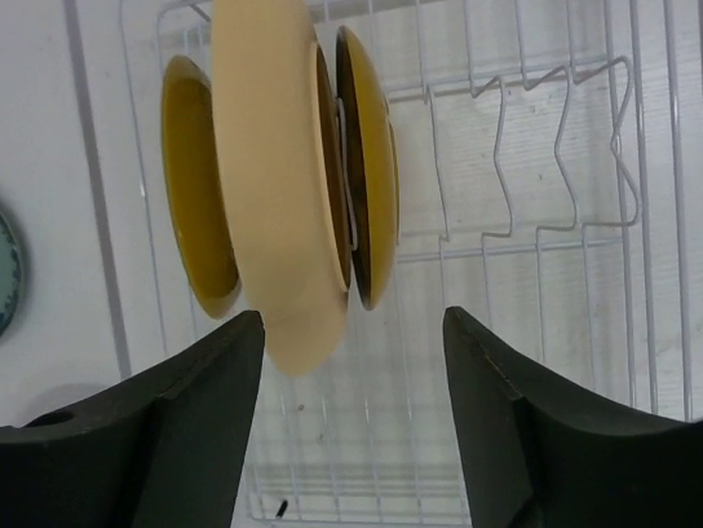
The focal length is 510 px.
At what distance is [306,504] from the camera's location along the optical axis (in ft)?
1.316

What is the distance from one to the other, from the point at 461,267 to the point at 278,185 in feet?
0.668

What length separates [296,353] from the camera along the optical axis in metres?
0.209

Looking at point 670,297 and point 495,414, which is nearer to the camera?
point 495,414

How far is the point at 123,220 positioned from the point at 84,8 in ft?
0.541

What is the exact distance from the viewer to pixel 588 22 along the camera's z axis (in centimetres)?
30.9

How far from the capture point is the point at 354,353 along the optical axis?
0.376 meters

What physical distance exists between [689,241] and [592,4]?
0.161m

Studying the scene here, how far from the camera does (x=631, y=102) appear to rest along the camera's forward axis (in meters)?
0.309

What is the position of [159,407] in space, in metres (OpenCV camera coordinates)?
(-0.030, 0.022, 0.081)

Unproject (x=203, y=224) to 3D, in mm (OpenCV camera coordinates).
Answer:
(-70, -19, 246)

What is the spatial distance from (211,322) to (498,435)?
34.4 centimetres

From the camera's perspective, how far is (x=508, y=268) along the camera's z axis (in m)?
0.341

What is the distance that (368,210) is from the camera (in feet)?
0.705

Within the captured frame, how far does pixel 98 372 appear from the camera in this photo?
1.418ft

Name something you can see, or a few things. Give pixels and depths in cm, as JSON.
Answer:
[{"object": "large pale yellow plate", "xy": [278, 158], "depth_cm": 17.4}]

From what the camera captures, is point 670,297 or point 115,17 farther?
point 115,17
